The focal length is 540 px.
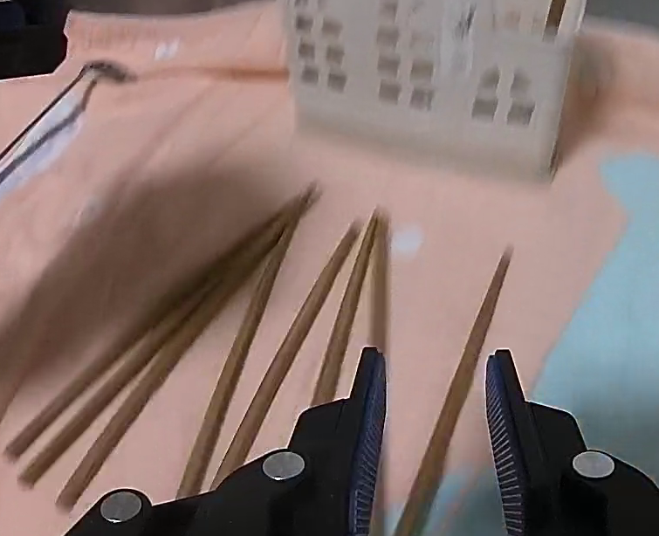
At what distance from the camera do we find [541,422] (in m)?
0.088

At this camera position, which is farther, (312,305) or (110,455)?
(312,305)

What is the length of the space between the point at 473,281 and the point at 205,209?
17.6cm

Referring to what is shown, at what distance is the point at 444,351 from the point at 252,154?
0.211m

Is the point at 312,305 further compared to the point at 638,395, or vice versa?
the point at 312,305

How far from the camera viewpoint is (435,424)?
0.227m

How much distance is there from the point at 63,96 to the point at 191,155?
0.607 ft

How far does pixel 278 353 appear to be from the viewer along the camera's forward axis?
0.263 metres

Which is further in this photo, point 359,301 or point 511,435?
point 359,301

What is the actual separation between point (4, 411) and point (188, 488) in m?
0.125

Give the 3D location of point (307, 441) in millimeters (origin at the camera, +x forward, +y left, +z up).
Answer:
(91, 5, -30)

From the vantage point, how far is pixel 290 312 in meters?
0.282

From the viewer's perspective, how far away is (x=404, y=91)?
1.043 feet

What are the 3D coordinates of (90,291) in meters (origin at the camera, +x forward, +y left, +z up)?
(0.307, 0.148, -0.016)

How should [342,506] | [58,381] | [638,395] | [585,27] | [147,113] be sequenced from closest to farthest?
[342,506] → [638,395] → [58,381] → [585,27] → [147,113]

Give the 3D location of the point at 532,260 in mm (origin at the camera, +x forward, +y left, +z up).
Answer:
(285, -113, 3)

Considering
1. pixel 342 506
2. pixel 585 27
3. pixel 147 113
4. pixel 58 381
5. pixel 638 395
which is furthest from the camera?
pixel 147 113

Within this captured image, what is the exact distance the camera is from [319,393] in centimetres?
24.5

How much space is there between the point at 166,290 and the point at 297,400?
107mm

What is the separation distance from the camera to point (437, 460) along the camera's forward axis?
215mm

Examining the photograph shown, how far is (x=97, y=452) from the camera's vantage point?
235 millimetres

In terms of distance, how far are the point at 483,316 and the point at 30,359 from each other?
25.5 centimetres

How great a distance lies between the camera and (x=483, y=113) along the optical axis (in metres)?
0.305
